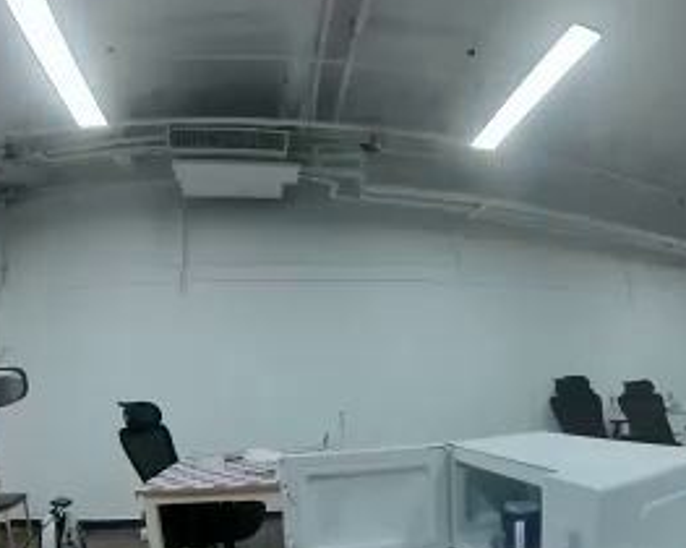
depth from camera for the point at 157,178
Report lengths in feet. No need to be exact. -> The point at 157,178 sits 13ft from the camera.
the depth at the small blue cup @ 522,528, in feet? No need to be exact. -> The small blue cup @ 522,528 appears at a camera distance of 2ft.
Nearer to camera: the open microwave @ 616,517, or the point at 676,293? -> Between the open microwave @ 616,517 and the point at 676,293, the one closer to the camera is the open microwave @ 616,517.
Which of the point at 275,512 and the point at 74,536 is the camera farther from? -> Between the point at 275,512 and the point at 74,536, the one lying at greater depth is the point at 275,512.
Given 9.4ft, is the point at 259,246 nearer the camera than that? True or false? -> false
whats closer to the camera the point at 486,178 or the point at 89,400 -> Between the point at 486,178 and the point at 89,400, the one that comes first in depth is the point at 89,400.
